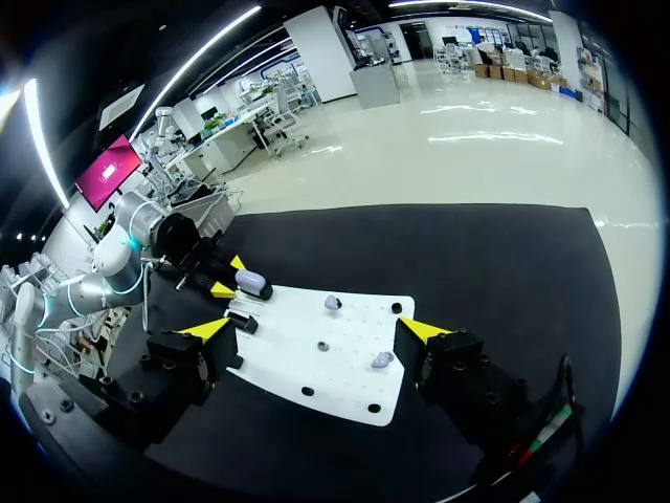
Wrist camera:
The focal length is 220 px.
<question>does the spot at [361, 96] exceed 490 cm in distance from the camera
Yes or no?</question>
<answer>no</answer>
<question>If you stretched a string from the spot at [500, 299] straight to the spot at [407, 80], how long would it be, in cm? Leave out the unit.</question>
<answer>576.0</answer>
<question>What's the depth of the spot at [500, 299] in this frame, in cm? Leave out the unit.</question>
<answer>20.3</answer>
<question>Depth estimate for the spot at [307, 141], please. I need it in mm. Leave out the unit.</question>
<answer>3095</answer>
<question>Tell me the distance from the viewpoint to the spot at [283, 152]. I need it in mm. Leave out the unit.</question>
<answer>3186</answer>
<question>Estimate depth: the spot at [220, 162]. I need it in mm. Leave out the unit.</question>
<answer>3626</answer>
